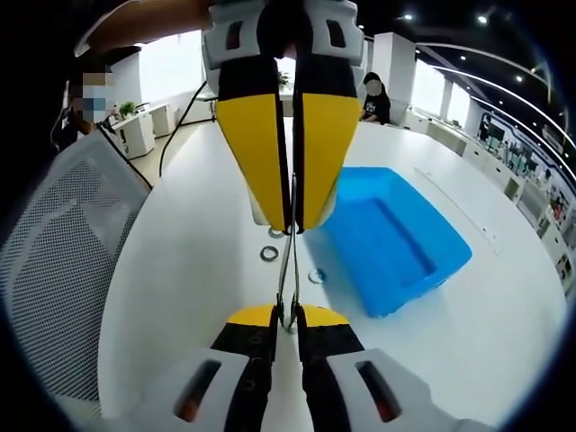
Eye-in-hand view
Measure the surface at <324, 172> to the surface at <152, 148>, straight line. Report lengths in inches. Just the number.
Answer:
150.5
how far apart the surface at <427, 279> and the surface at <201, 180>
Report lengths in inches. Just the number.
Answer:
13.0
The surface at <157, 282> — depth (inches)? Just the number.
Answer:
5.8
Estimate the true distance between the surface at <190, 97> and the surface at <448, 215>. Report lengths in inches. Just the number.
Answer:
184.9
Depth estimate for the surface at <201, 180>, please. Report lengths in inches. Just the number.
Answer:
11.5
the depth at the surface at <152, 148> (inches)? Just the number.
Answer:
103.4
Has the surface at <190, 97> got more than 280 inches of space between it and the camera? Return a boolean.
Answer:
false
